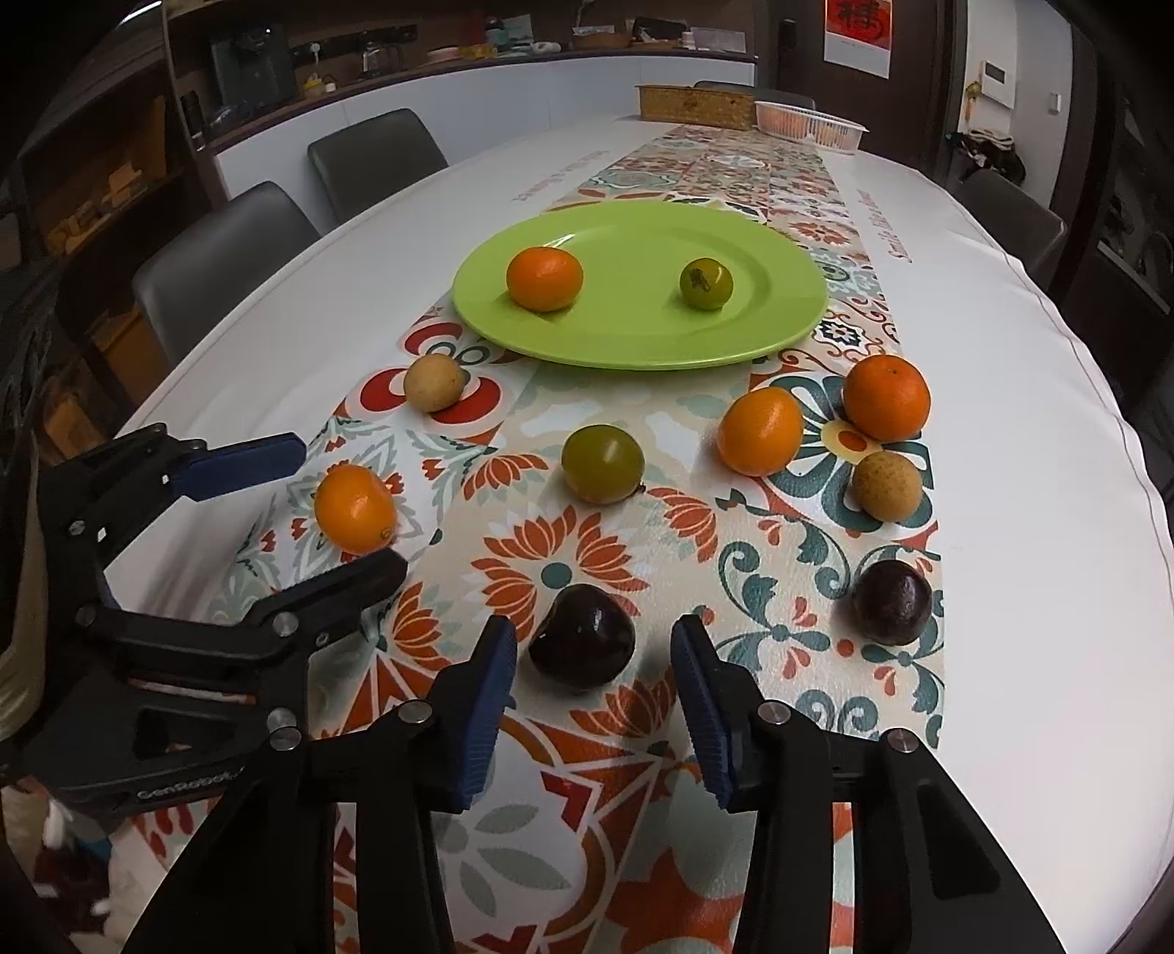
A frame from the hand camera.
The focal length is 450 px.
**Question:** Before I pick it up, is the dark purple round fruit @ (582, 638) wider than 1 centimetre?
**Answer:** Yes.

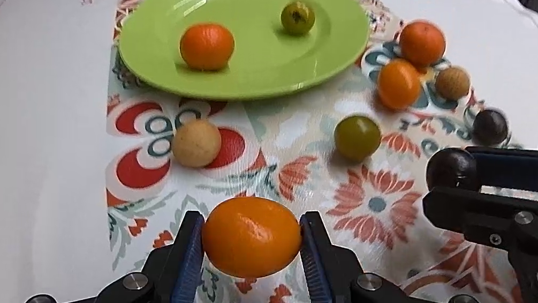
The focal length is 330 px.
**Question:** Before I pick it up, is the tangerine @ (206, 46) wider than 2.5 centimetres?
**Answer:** Yes.

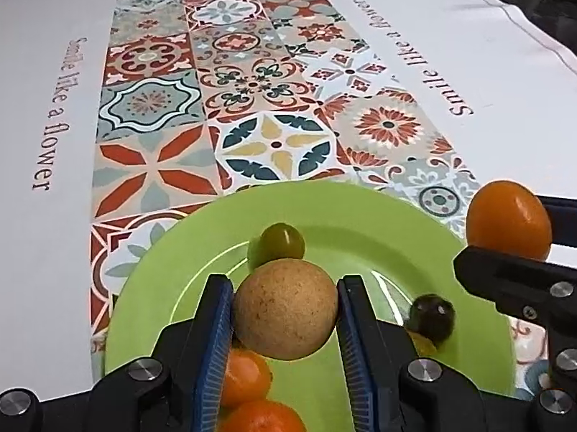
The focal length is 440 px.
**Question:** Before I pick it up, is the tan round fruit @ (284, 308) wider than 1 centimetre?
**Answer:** Yes.

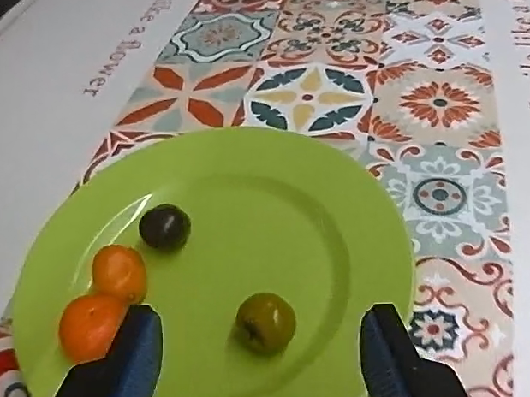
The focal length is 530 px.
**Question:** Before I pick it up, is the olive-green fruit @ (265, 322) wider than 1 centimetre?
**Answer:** Yes.

